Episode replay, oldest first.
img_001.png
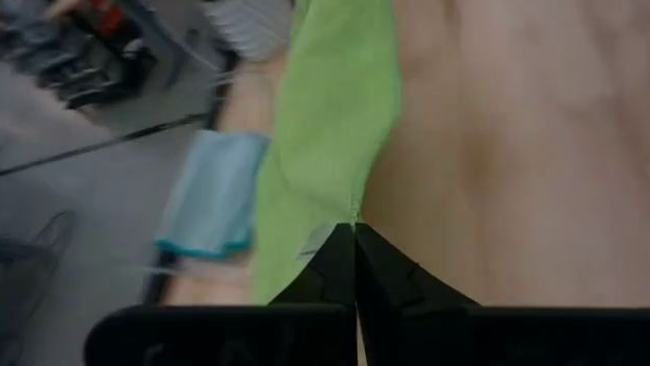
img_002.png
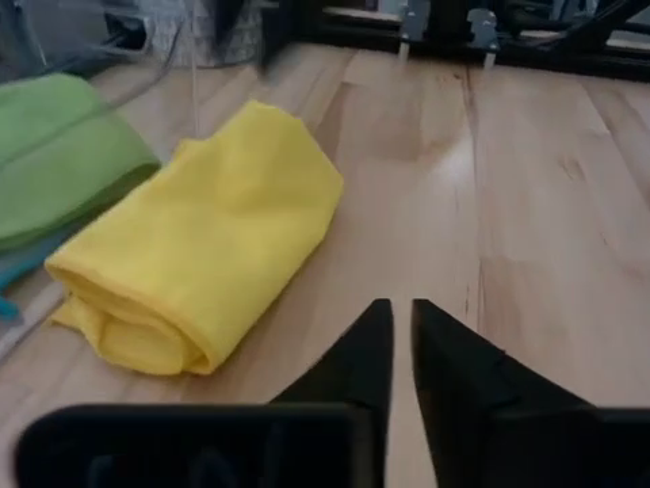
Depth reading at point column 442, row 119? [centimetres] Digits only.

41.5

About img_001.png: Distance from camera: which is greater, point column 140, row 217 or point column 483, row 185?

point column 140, row 217

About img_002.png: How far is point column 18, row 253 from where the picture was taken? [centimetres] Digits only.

25.7

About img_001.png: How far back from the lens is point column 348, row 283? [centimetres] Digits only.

6.7

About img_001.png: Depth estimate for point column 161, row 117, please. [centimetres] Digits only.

259.1

